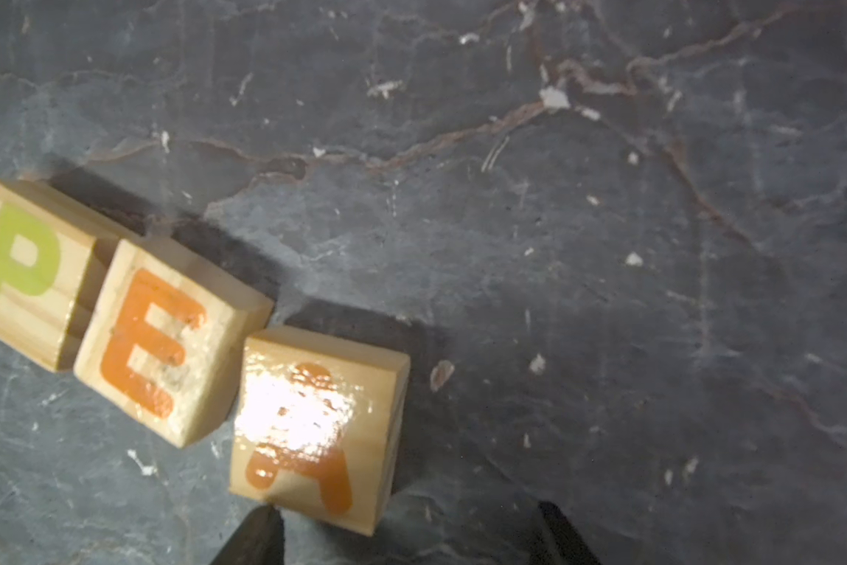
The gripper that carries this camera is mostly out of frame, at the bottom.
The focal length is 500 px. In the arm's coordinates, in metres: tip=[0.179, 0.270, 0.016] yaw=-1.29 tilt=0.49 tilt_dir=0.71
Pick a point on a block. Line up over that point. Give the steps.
Block: pixel (317, 429)
Spot straight below the gripper: (420, 521)
Gap right in the image ≈ -0.017 m
Gap up in the image ≈ 0.021 m
Image right, in the arm's axes = (cos(yaw), sin(yaw)) = (cos(-1.29), sin(-1.29)) = (0.277, -0.961)
Image up, in the arm's axes = (-sin(yaw), cos(yaw)) = (0.961, 0.277)
Move = gap right × image right + gap up × image up = -0.017 × (0.277, -0.961) + 0.021 × (0.961, 0.277) = (0.015, 0.022) m
Goal = tip + move = (0.179, 0.270) + (0.015, 0.022) = (0.194, 0.292) m
Length of the move = √(0.015² + 0.022²) = 0.027 m
Already lined up (within 0.02 m)? 0.027 ≥ 0.02, so no
